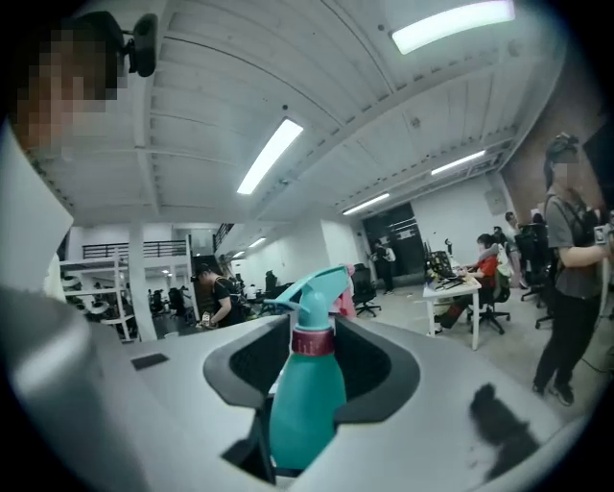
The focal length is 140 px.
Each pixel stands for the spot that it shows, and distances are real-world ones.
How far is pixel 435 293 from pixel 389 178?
280.9cm

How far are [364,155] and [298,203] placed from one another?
188.3cm

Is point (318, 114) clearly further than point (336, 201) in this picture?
No

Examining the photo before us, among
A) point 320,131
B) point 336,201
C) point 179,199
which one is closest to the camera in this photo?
point 320,131

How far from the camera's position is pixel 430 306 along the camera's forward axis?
1.248 meters

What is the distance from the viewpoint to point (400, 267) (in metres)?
4.427

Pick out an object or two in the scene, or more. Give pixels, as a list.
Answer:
- maroon collar (313,342)
- bottle (307,394)

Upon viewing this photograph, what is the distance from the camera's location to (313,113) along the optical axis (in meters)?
1.293

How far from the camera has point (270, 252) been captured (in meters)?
5.056

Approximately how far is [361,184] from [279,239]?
117.21 inches

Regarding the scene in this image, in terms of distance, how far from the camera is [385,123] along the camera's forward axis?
149.2 cm

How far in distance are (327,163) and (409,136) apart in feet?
4.714

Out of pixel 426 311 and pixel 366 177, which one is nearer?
pixel 426 311

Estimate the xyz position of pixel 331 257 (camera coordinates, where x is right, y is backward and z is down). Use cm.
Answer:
(49.9, -350.3, 27.0)

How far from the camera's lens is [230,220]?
3.045 m

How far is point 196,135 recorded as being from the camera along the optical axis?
1115 millimetres

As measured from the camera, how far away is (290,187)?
2409 mm

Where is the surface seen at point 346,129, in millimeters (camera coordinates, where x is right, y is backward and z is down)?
(448, -1503, -1460)
